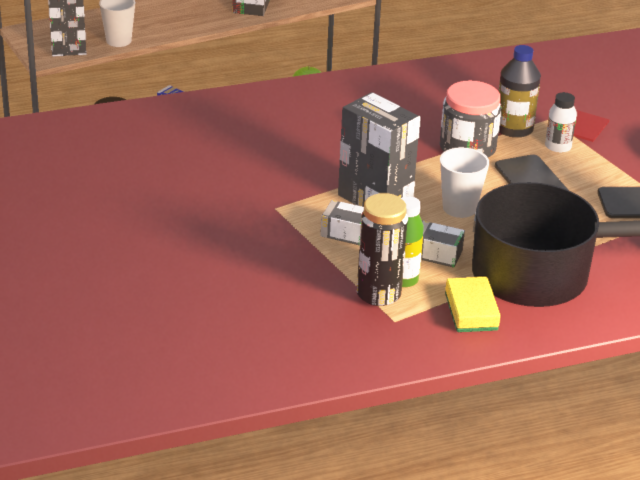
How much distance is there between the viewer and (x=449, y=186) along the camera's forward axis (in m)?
2.336

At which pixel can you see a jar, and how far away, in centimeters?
(382,249), 212.3 centimeters

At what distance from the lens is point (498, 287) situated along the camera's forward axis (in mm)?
2200

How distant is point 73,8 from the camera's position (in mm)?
3161

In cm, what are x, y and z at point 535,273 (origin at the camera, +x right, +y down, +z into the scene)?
(29.1, 4.5, 216.2)

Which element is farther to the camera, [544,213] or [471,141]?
[471,141]

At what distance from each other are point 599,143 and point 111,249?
0.812m

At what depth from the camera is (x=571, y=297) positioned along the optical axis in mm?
2209

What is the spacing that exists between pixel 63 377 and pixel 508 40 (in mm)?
2823

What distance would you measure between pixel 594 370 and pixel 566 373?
6.3 centimetres

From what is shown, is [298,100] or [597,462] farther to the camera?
[597,462]

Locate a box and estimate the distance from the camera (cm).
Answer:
(377, 149), 229.7 cm

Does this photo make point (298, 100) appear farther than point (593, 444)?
No

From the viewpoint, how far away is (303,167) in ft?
8.086

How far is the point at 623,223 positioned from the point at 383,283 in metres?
0.342

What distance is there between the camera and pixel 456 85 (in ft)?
8.152

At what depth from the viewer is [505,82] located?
2.514 metres

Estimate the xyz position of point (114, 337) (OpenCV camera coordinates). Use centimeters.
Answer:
(-27.1, 12.9, 211.1)

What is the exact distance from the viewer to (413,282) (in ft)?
7.291
